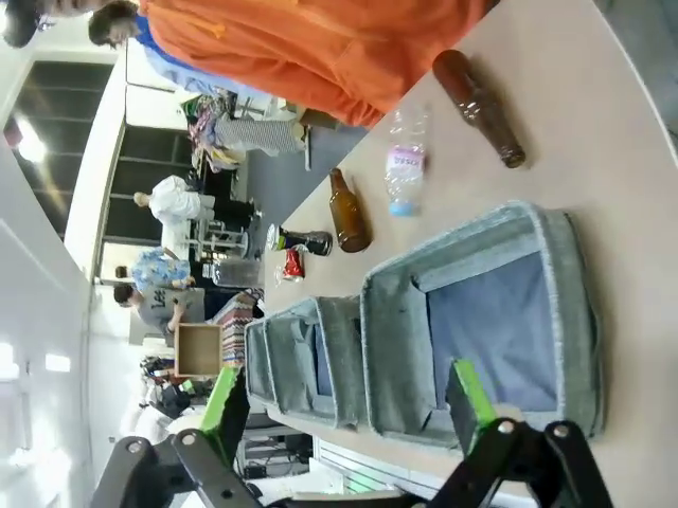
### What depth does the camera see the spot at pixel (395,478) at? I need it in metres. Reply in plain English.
About 0.75m from the camera.

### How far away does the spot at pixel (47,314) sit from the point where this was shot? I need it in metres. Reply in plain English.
It's roughly 3.26m from the lens.

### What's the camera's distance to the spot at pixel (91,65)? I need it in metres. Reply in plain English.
It's about 4.91m away.

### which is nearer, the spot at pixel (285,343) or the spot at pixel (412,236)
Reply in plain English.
The spot at pixel (412,236) is closer to the camera.

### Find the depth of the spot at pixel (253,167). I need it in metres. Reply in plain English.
Maybe 5.50m.

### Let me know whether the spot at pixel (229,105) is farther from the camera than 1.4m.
Yes.

